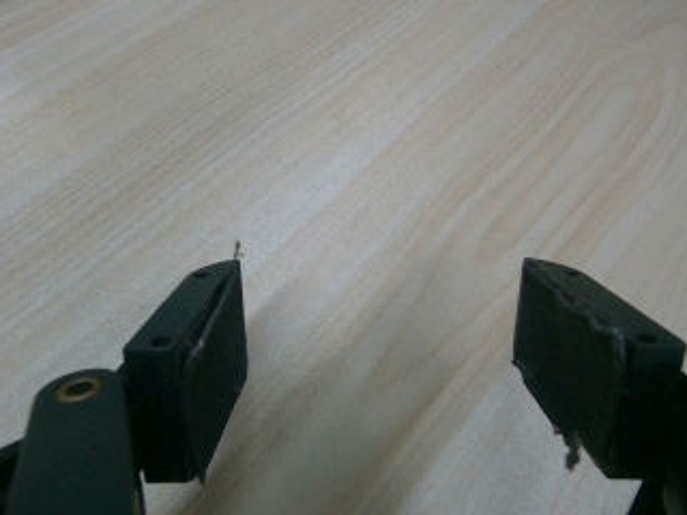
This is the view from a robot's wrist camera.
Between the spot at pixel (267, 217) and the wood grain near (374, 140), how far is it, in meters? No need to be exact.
about 0.04 m
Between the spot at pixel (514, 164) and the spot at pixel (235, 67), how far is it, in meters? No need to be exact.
about 0.09 m
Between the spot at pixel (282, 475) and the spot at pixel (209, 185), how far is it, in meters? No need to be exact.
about 0.08 m
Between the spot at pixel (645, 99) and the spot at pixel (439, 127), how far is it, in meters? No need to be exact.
about 0.09 m
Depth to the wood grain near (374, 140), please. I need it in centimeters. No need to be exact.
about 15 cm
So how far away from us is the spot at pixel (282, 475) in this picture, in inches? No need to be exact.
about 4 in
